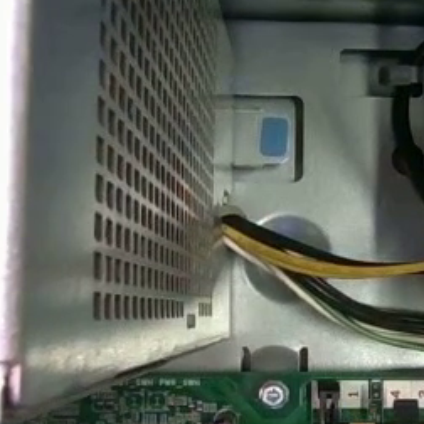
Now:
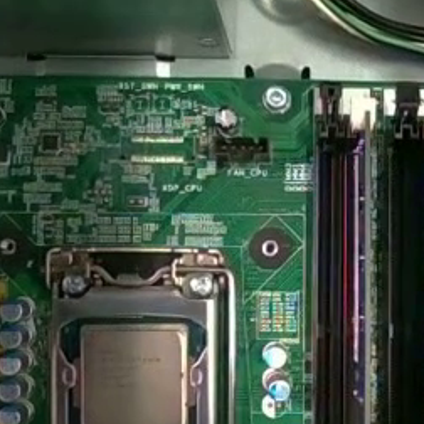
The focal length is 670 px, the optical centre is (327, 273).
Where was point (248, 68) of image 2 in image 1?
[244, 351]
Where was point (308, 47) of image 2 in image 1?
[306, 327]
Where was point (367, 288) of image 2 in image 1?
out of view
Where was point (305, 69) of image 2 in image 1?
[303, 350]
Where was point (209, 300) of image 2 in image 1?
out of view
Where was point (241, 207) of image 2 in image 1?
out of view
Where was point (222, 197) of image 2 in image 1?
out of view
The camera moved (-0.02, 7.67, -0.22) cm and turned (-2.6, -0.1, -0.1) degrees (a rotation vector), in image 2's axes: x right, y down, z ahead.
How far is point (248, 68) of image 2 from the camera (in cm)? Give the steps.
Same point in image 1: (244, 351)
Lens distortion: small
With the camera's turn undone = (244, 351) rotated by (2.6, 0.1, 0.1) degrees = (245, 320)
Disparity in y = 320 - 68 = 252 px
Pixels from centre = 320 - 273 = 47 px
Depth = (focal length · move down - pixels from centre · move ahead) / disparity = (670 · 7.67 - 47 · (-0.22)) / 252 = (5138.9 - (-10.34)) / 252 = 5149.24 / 252 = 20.4 cm
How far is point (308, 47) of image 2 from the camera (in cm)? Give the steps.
Same point in image 1: (306, 327)
Lens distortion: small
With the camera's turn undone = (306, 327) rotated by (2.6, 0.1, 0.1) degrees = (307, 296)
Disparity in y = 296 - 47 = 249 px
Pixels from centre = 296 - 273 = 23 px
Depth = (focal length · move down - pixels from centre · move ahead) / disparity = (670 · 7.67 - 23 · (-0.22)) / 249 = (5138.9 - (-5.06)) / 249 = 5143.96 / 249 = 20.7 cm
